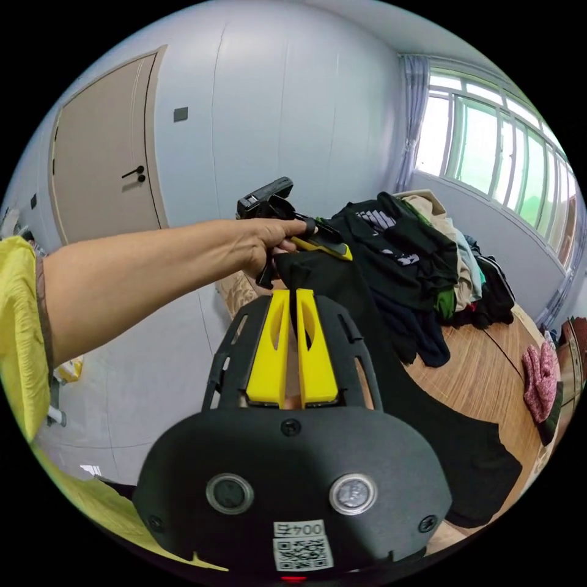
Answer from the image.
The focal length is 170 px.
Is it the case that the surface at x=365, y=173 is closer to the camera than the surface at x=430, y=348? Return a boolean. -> false
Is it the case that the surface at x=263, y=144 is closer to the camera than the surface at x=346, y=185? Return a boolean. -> true
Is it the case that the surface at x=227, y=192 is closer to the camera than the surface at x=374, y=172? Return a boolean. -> true
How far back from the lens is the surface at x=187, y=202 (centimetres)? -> I'd estimate 96.4 centimeters.
